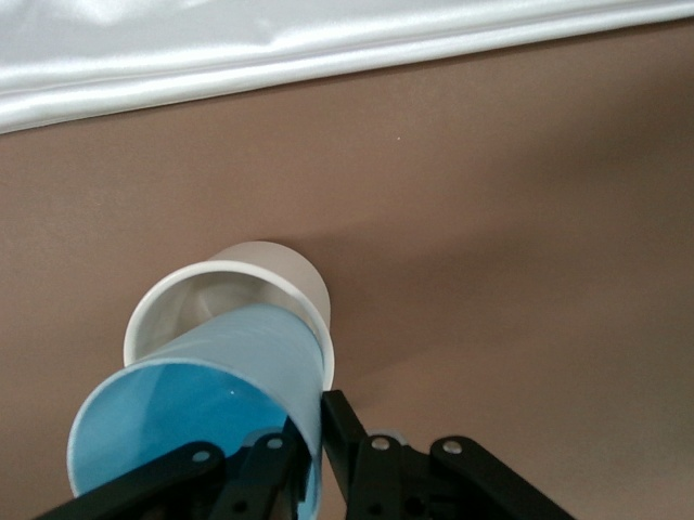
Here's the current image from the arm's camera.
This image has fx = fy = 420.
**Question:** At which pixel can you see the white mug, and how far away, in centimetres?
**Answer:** [222, 298], 24.9 centimetres

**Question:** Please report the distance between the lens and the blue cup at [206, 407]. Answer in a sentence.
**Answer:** Looking through the camera, the blue cup at [206, 407] is about 18.1 centimetres away.

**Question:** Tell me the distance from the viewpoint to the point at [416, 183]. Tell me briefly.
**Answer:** The depth at the point at [416, 183] is 25.3 centimetres.

